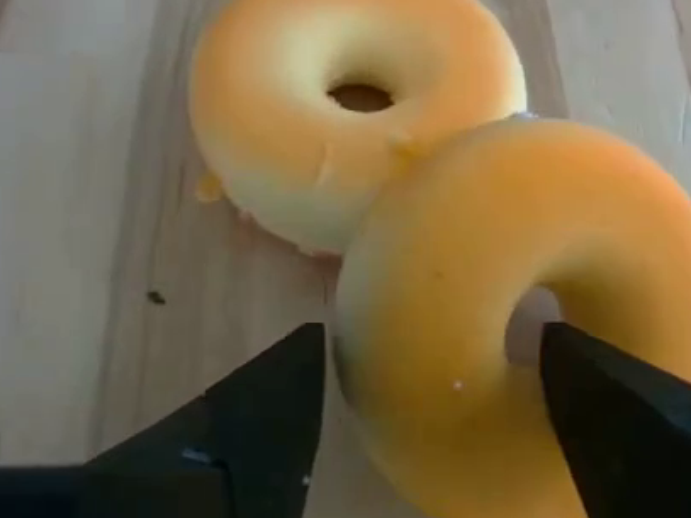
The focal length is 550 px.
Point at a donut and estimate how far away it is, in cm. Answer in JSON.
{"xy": [540, 208], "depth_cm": 9.5}
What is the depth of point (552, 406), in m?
0.102
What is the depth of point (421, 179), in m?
0.094
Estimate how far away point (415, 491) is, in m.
0.094
